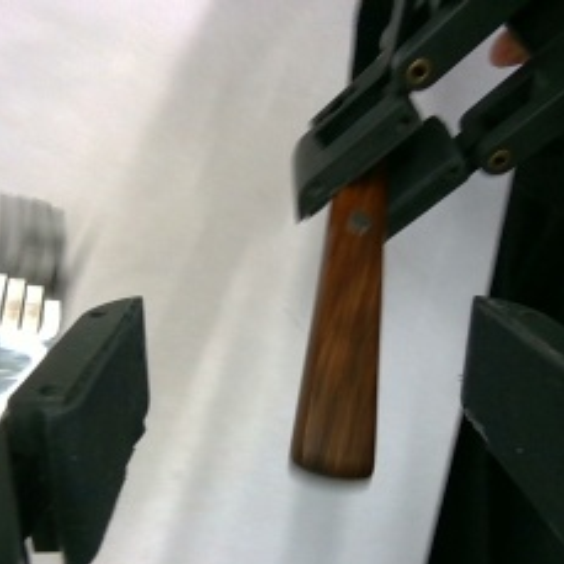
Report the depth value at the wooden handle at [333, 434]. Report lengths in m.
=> 0.107 m
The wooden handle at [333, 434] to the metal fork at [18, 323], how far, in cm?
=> 11.8 cm
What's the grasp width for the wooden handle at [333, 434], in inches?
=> 0.6 in
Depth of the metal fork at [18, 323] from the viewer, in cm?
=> 17.5 cm
